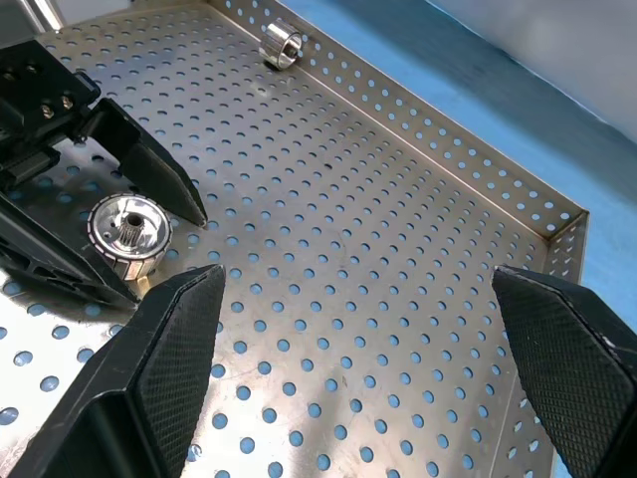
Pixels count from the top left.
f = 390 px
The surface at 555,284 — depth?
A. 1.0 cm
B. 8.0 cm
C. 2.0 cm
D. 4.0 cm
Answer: B.
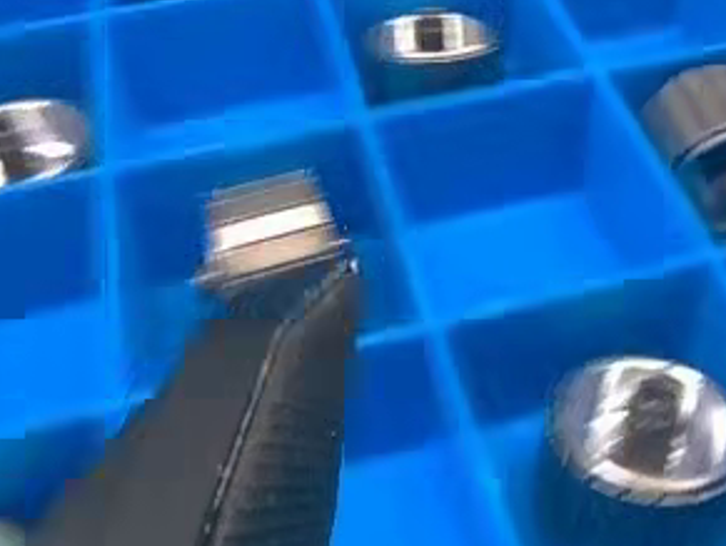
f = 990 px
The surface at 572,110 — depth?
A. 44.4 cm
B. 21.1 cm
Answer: B.
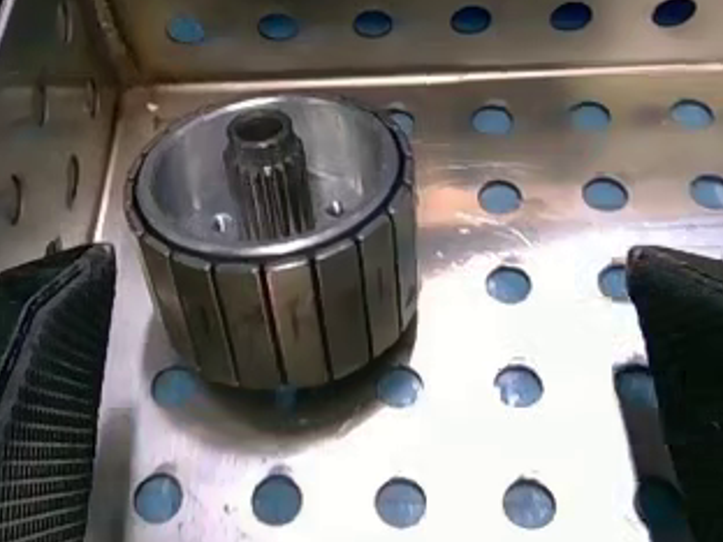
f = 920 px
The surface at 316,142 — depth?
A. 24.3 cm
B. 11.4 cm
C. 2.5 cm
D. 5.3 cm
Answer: B.
